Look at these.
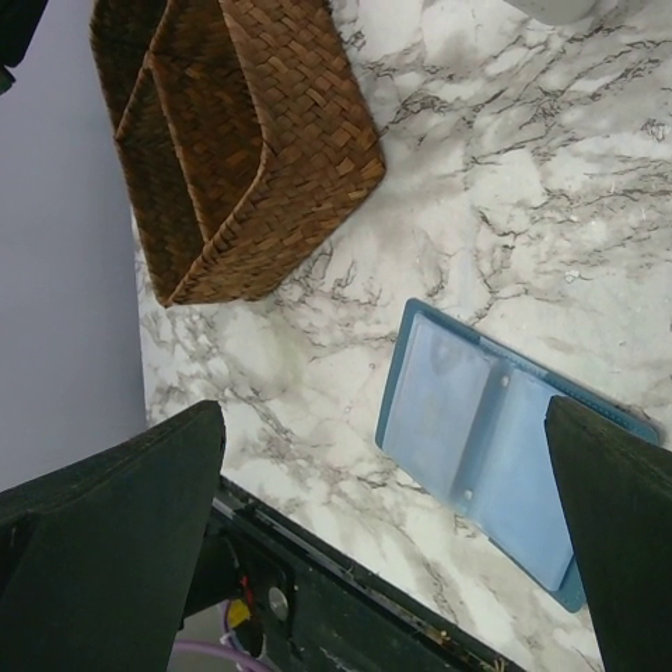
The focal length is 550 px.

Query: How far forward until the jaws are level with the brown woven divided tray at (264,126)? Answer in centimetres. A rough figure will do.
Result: About 18 cm
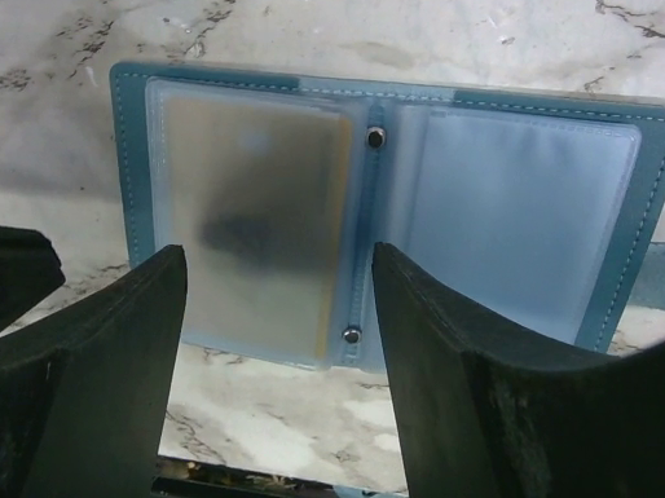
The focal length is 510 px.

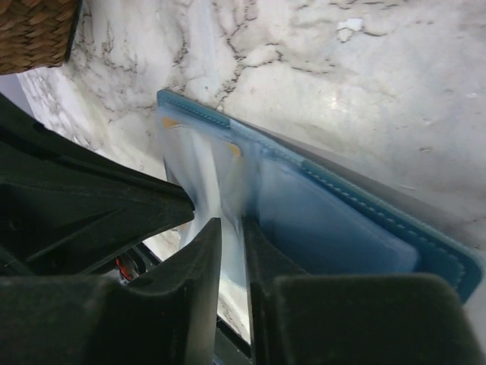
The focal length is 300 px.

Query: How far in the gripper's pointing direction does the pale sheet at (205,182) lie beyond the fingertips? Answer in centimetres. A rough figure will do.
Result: About 2 cm
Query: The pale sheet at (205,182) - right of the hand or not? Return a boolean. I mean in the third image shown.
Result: False
